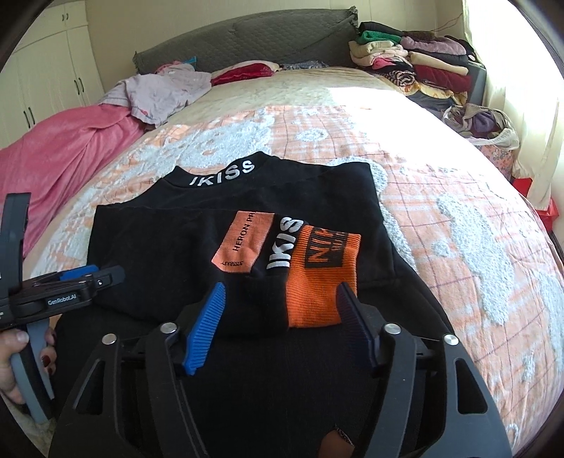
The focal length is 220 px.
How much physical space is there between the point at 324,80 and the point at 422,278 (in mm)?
1017

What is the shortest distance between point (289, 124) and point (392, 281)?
39.8cm

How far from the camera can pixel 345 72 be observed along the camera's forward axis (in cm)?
104.2

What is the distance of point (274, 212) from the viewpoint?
22.5cm

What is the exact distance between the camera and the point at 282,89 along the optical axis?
74.6 cm

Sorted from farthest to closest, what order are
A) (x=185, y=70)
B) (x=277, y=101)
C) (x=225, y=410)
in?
(x=185, y=70), (x=277, y=101), (x=225, y=410)

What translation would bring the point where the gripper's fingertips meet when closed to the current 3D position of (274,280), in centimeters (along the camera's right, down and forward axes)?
(-0.5, -0.1, 2.5)

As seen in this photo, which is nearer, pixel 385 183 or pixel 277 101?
pixel 385 183

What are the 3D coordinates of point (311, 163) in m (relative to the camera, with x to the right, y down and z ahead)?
(0.046, -0.100, 0.306)

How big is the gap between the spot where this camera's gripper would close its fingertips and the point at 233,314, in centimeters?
4.5

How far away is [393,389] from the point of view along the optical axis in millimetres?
43

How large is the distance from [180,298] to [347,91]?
0.831m

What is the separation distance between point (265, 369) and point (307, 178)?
212 mm

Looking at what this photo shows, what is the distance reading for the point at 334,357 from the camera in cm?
12.3

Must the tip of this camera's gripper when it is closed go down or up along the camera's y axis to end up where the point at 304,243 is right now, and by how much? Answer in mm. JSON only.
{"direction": "up", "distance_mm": 26}

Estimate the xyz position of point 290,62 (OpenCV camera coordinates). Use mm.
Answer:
(84, -1428, 1424)

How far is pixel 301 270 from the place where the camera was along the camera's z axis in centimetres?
16.7

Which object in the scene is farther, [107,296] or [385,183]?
[385,183]

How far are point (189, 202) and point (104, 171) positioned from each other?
1.575 ft

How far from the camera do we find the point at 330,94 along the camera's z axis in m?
0.627

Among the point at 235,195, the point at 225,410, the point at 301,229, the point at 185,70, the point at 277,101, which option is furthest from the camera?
the point at 185,70

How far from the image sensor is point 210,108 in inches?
27.29

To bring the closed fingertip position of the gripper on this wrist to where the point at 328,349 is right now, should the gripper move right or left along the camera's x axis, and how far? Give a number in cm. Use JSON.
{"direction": "right", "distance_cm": 3.1}

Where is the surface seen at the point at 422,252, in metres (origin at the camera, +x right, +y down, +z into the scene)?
(0.135, 0.020, 0.173)

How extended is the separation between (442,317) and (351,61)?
2010mm

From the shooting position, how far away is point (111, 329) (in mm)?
143
